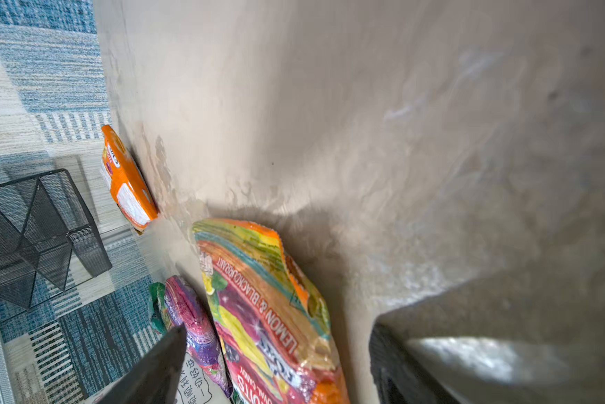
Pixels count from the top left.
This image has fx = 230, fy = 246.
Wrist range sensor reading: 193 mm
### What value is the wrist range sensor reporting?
The wrist range sensor is reporting 193 mm.

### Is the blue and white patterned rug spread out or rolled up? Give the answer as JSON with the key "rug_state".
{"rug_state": "spread out"}

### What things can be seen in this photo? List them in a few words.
Colourful packets, shiny surface, black mesh item, patterned rug, gripper fingers

### Project the fingertip-to-red-orange packet at (272, 317) vector onto the approach axis: how long is it in millimetres?
16

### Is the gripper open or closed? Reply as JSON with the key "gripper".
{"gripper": "open"}

